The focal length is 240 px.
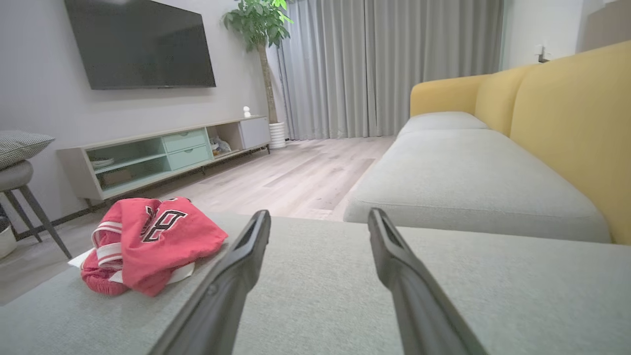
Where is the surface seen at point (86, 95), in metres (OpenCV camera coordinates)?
(-1.650, -0.729, 1.680)

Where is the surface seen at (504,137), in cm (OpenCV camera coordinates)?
(85.3, -26.9, 108.0)

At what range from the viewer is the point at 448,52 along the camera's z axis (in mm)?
2843

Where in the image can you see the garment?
[153,241]

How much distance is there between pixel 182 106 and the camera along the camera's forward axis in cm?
236.9

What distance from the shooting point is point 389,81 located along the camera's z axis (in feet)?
10.56

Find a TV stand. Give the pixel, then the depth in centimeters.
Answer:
(162, 153), 196.0 centimeters

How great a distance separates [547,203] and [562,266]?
11.48 inches

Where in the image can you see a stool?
(19, 187)

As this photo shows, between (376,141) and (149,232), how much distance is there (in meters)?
3.12

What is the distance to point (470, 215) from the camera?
1.743 ft

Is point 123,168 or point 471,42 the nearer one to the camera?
point 123,168

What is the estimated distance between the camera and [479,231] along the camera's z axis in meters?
0.52

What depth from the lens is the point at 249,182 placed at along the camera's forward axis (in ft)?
6.82

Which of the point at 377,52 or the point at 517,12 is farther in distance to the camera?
the point at 377,52

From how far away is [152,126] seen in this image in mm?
2133

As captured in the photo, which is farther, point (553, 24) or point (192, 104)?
point (192, 104)

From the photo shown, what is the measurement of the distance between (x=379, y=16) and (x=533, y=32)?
6.036 feet

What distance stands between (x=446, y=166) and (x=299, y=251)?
56.1 centimetres

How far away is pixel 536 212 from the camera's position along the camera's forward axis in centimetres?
48.8
